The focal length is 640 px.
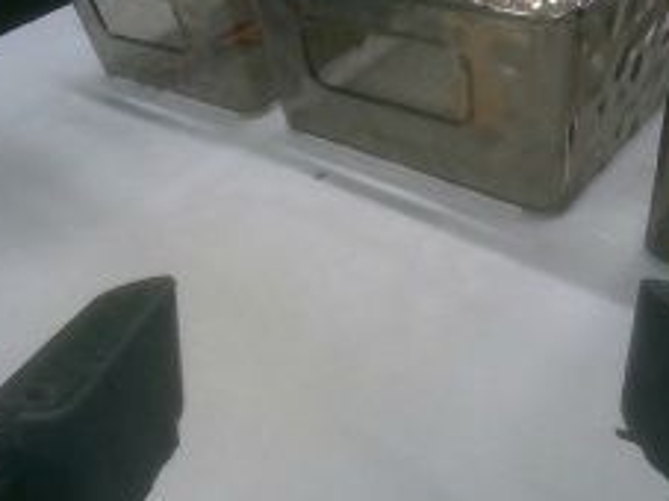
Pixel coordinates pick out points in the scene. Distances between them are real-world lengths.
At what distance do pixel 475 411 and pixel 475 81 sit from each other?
110 mm

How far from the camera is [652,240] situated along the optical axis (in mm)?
209

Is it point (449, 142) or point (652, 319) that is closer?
point (652, 319)

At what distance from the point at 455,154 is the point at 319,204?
0.060 meters

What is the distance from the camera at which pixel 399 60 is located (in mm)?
282

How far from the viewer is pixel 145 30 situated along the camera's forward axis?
1.154 ft

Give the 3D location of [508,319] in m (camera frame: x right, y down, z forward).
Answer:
(0.056, 0.023, 0.206)

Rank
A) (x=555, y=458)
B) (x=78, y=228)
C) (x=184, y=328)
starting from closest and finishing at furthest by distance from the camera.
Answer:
(x=555, y=458) < (x=184, y=328) < (x=78, y=228)

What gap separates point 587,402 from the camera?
0.585ft

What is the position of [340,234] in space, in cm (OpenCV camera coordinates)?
(0.3, -0.6, 25.5)

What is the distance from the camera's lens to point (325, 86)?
0.280 meters

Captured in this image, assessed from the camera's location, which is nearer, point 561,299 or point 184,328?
point 561,299

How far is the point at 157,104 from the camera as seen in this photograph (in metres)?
0.373

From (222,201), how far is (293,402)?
0.388ft

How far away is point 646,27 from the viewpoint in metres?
0.226

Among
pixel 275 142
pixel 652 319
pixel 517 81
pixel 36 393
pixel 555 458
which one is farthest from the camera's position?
pixel 275 142

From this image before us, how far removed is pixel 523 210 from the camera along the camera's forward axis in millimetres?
243

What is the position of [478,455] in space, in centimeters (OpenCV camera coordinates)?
(4.0, 5.6, 17.3)

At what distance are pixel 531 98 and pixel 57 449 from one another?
184 millimetres

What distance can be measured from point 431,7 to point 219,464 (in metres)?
0.160

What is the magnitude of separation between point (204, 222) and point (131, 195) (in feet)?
0.167

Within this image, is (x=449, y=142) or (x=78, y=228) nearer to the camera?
(x=449, y=142)

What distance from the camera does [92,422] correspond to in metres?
0.067
